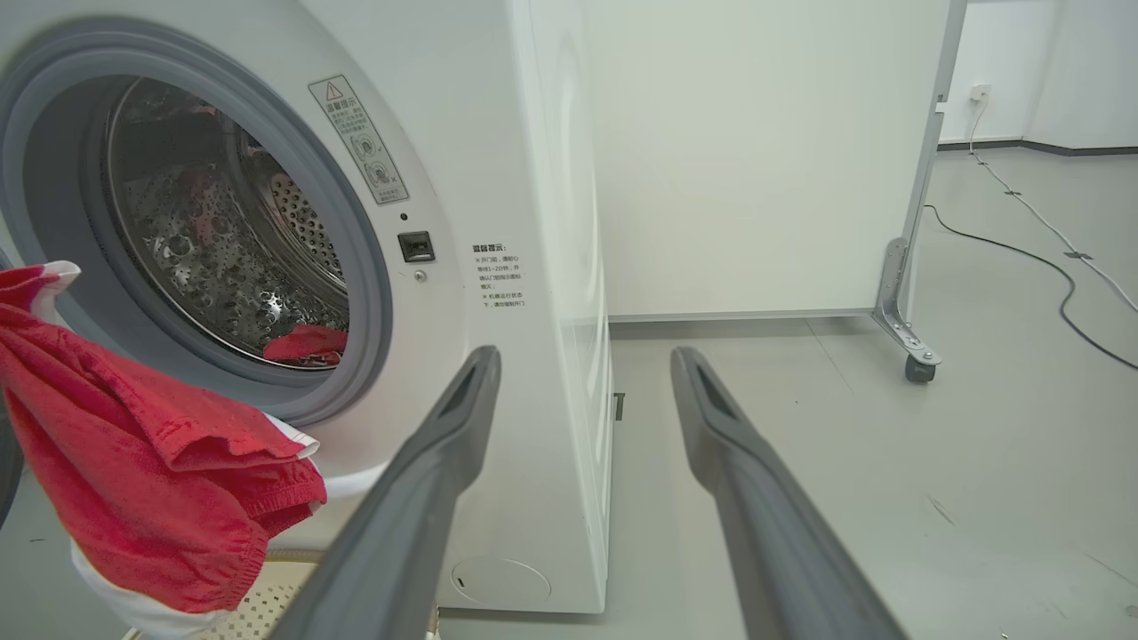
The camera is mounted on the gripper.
> Would the caster need a longer hook than the printed notice to pull it in to the camera?
Options: no | yes
yes
> If someone said the caster is farther from the camera than the printed notice, would they be wrong or right?
Options: right | wrong
right
> If this photo were printed as a transparency, would the caster appear on the left or right when viewed face-down?
Options: right | left
left
> If the screen darkens row by row starting at the bottom, which of the printed notice or the caster goes dark first?
Options: the caster | the printed notice
the caster
> Which way should the wrist shift in the image, left or right, to go from hovering above the caster to hovering above the printed notice?
Options: left | right
left
> If this photo were rotated 180 degrees, which would then sit nearer the top edge, the printed notice or the caster?
Options: the caster | the printed notice
the caster
